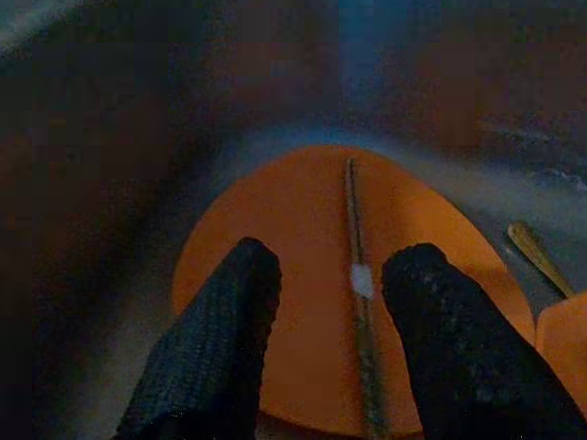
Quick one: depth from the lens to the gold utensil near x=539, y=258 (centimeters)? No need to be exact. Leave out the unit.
31
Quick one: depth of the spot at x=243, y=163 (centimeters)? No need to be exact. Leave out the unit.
33
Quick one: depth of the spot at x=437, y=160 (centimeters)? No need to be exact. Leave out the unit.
35
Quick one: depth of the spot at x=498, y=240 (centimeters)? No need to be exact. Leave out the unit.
33
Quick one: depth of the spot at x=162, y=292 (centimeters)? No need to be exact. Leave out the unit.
26
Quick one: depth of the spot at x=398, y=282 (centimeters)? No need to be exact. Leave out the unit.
9
